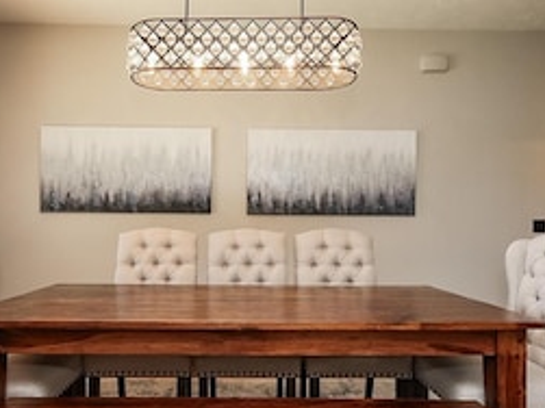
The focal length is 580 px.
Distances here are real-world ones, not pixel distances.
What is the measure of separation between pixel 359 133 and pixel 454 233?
1119 millimetres

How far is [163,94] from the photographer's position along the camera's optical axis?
182 inches

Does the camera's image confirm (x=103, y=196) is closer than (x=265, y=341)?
No

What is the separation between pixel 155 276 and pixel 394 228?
227 cm

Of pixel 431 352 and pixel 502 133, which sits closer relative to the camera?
pixel 431 352

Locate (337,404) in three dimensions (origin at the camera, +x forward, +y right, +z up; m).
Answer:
(1.92, 0.21, -0.68)

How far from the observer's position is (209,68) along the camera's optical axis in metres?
2.59

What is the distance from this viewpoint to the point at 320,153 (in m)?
4.66

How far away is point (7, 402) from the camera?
187 centimetres

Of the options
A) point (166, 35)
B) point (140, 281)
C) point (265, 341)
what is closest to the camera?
point (265, 341)

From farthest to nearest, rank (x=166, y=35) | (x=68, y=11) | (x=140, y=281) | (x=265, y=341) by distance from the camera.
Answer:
1. (x=68, y=11)
2. (x=140, y=281)
3. (x=166, y=35)
4. (x=265, y=341)

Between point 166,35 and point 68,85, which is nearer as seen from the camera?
point 166,35

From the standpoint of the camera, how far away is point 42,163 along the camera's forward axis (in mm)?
4515

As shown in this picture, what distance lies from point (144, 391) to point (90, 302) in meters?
1.60

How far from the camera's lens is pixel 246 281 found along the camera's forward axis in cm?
316

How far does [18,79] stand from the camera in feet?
15.0

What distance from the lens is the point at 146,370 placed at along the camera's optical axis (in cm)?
247

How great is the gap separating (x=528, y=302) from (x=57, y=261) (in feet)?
11.3

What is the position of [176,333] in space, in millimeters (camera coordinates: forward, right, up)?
(1859, -319, -429)

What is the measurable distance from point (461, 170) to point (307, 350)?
131 inches

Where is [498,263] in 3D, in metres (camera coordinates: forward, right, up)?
(4.76, 1.80, -0.50)

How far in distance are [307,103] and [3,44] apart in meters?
2.48

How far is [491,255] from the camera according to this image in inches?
188
